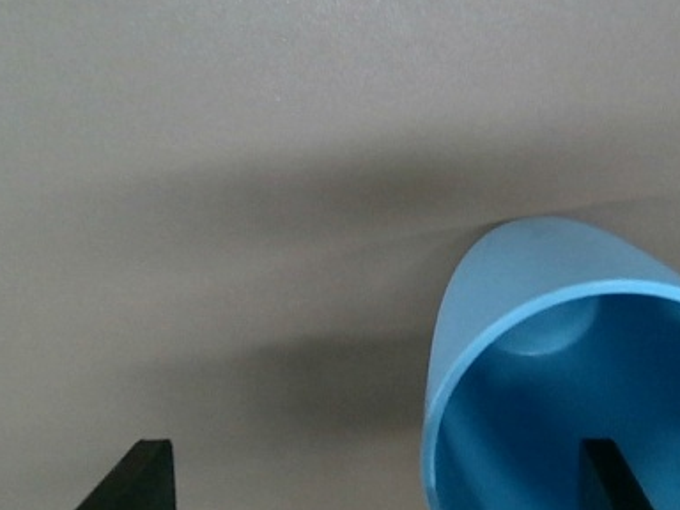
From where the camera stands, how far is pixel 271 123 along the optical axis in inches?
8.51

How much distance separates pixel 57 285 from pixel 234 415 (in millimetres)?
74

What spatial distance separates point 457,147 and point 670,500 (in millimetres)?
114

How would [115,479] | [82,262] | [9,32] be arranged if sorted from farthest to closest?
1. [82,262]
2. [9,32]
3. [115,479]

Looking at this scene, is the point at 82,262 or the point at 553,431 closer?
the point at 553,431

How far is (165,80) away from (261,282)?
71mm

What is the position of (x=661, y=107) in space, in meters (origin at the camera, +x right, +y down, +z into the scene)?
(0.101, -0.046, 0.202)

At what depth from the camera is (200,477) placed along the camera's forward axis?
0.260 metres

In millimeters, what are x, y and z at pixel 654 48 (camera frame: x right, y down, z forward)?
(96, -63, 197)

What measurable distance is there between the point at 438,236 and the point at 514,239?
0.033 meters

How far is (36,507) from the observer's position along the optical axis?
27.0 centimetres

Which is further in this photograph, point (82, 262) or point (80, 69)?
point (82, 262)

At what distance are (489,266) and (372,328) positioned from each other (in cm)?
6.4

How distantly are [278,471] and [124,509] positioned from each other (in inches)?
4.93

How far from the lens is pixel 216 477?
259mm

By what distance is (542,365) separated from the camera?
22.3cm

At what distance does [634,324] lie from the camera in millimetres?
206

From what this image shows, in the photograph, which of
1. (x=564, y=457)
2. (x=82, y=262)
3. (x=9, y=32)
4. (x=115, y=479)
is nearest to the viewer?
(x=115, y=479)

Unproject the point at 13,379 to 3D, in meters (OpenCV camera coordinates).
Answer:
(-0.111, 0.042, 0.254)

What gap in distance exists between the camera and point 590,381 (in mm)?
210

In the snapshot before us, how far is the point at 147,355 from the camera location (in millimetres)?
246

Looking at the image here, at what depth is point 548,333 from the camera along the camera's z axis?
0.738 feet

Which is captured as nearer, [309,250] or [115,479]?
[115,479]
